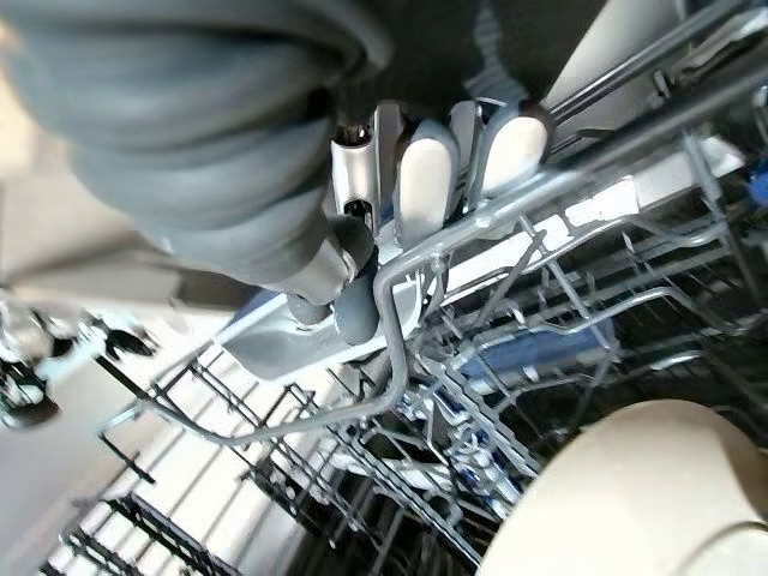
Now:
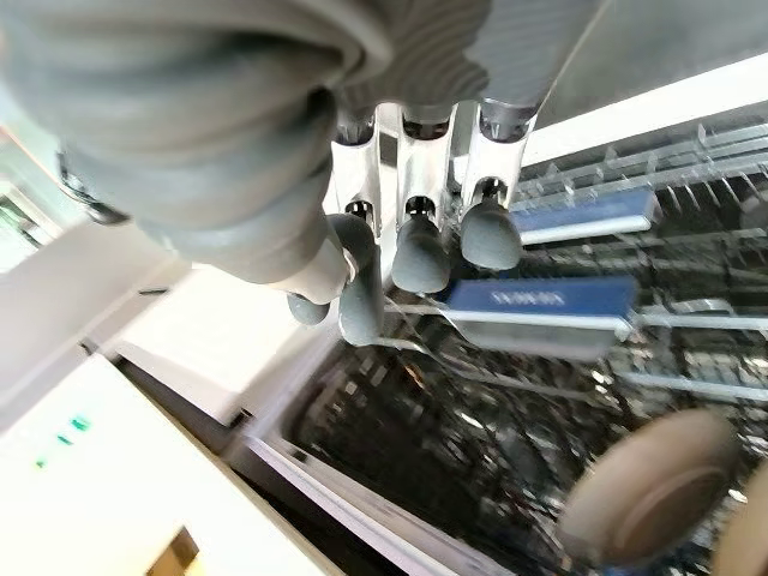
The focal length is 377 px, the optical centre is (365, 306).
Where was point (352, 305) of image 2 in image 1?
moved
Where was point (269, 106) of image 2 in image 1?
on the gripper
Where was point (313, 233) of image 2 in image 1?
on the gripper
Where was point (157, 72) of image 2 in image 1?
on the gripper
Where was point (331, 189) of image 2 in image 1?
moved
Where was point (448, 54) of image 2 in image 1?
on the gripper
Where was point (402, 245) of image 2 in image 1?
moved
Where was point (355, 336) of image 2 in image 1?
moved
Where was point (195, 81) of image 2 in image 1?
on the gripper
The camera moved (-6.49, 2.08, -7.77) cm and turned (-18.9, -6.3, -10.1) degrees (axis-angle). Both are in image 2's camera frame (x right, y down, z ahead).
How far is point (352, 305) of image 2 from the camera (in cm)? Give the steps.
Same point in image 1: it moved, so can't triangulate
Depth: about 13.2 cm
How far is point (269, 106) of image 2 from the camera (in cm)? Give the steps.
Same point in image 1: it moves with the camera, so can't triangulate
Depth: about 5.2 cm
